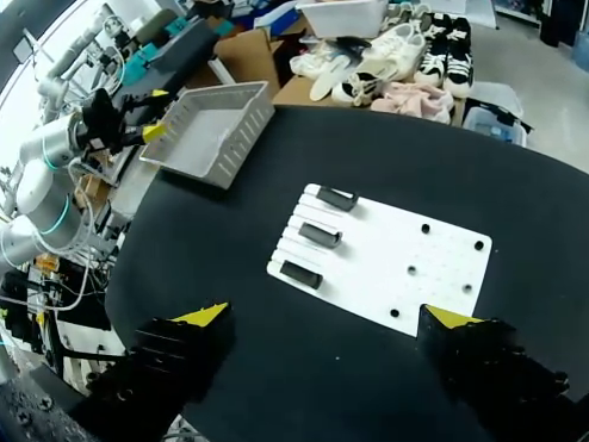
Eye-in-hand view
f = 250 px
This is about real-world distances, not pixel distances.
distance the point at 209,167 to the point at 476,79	1.799 m
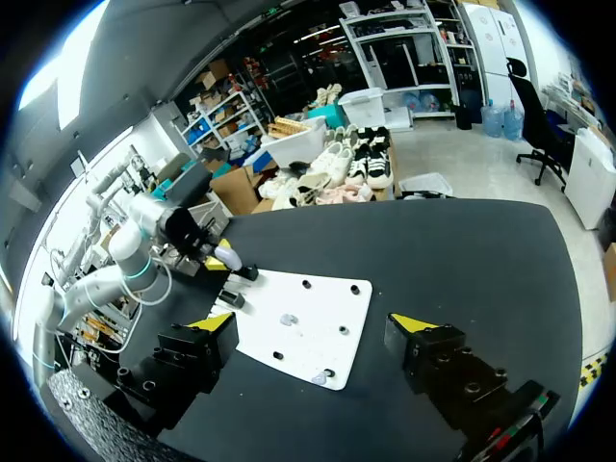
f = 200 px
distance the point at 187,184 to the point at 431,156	2.212 m
